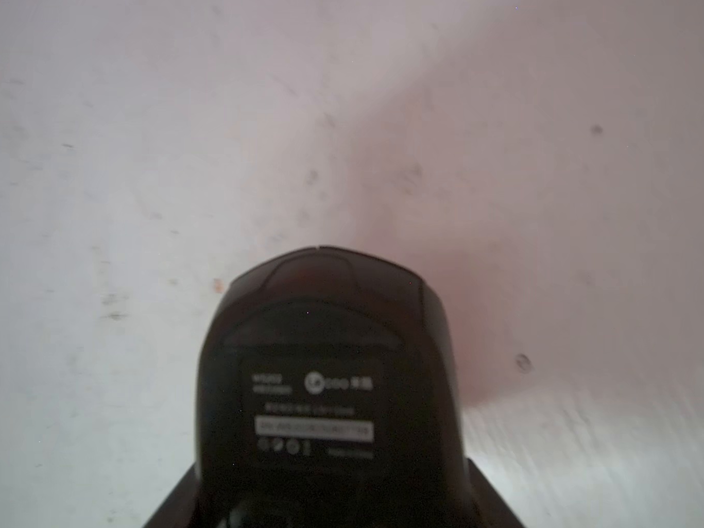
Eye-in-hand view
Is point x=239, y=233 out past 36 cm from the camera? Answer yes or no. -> no
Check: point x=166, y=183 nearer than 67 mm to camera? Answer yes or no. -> no
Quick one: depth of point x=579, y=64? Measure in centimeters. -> 11.5 cm
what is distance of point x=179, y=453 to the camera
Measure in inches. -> 6.6 in
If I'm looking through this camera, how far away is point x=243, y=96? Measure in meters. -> 0.153 m
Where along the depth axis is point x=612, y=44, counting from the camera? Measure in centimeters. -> 11.2 cm
